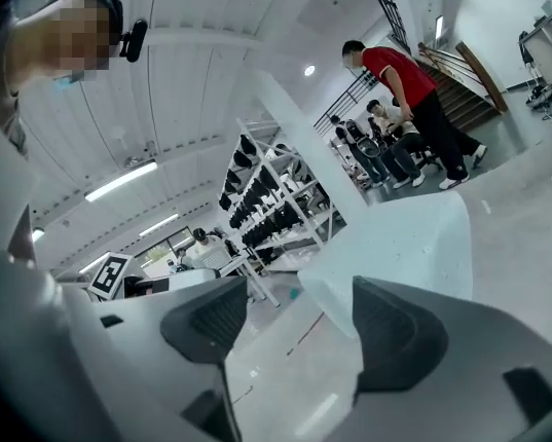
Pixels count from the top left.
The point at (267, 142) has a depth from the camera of 7 ft.
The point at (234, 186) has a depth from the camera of 8 ft.
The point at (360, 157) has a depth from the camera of 9 ft.
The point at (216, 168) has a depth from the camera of 14 ft.
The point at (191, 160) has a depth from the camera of 10 ft.
